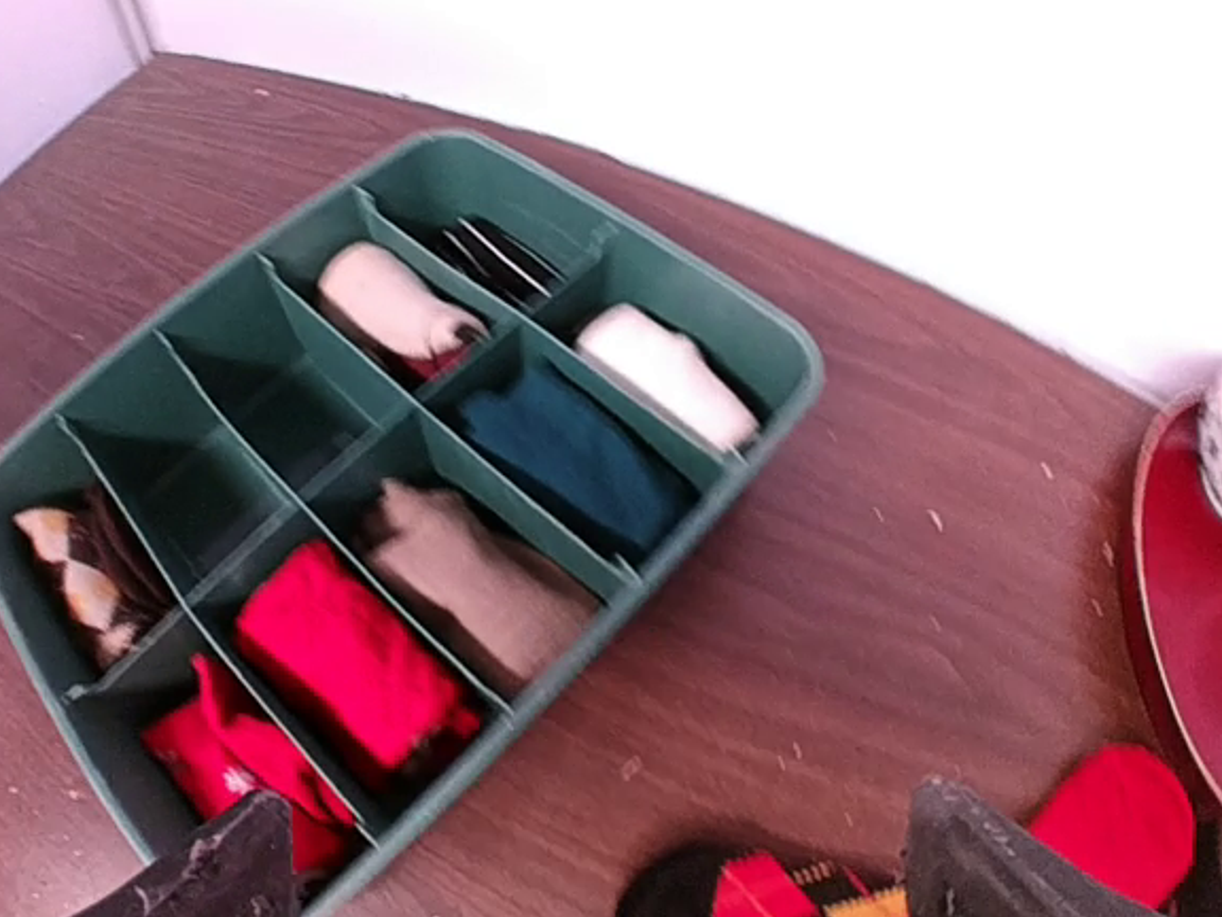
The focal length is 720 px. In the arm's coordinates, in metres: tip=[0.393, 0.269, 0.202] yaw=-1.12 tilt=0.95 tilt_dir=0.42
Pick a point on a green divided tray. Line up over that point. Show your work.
Green divided tray: pixel (238, 489)
Going straight down, the gripper lands at: (586, 845)
Error right in the image ≈ -0.170 m
Error up in the image ≈ 0.157 m
Image right, in the arm's axes = (cos(yaw), sin(yaw)) = (cos(-1.12), sin(-1.12)) = (0.436, -0.900)
Image up, in the arm's axes = (-sin(yaw), cos(yaw)) = (0.900, 0.436)
Move = error right * image right + error up * image up = -0.170 * (0.436, -0.900) + 0.157 * (0.900, 0.436) = (0.067, 0.221) m
New position = tip + move = (0.393, 0.269) + (0.067, 0.221) = (0.460, 0.490) m
Length of the move = sqrt(0.067^2 + 0.221^2) = 0.231 m
Lined up before the move (within 0.02 m)? 0.231 >= 0.02, so no
